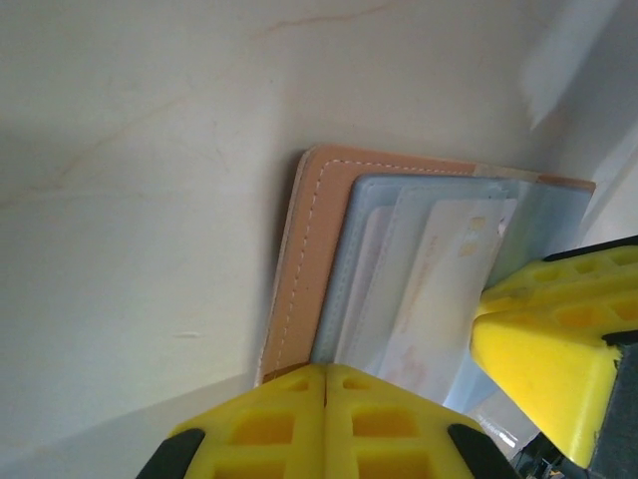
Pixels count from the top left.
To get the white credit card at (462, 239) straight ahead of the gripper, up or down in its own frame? Up.
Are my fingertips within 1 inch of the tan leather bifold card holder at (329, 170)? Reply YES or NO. NO.
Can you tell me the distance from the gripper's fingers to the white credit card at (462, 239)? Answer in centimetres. ~5.4 centimetres.
